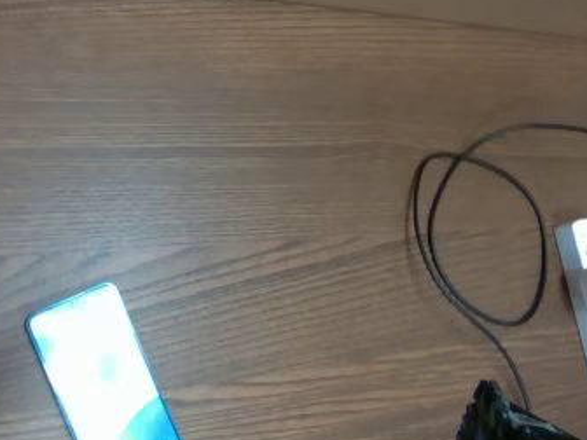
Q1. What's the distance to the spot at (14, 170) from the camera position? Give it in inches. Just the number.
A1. 17.2

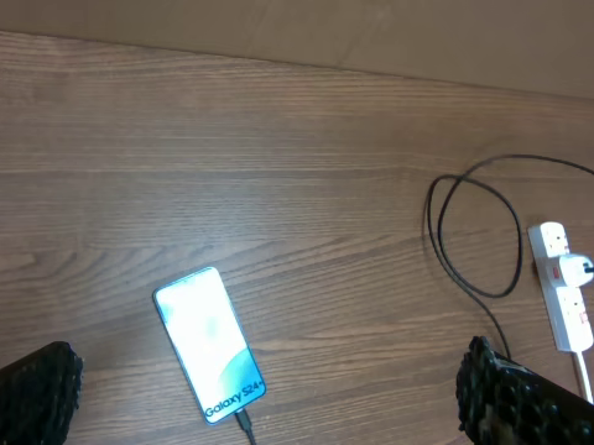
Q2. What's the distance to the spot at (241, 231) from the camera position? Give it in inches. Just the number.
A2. 19.5

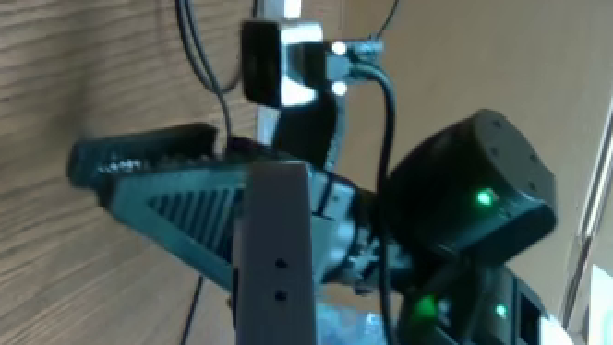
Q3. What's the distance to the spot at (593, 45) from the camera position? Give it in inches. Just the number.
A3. 36.3

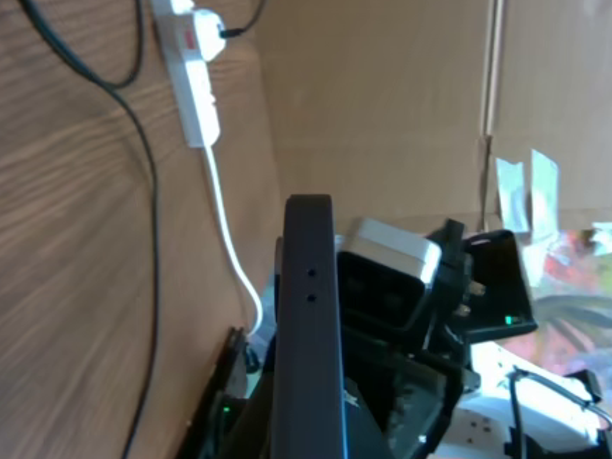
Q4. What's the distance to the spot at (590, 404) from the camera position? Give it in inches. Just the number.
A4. 17.0

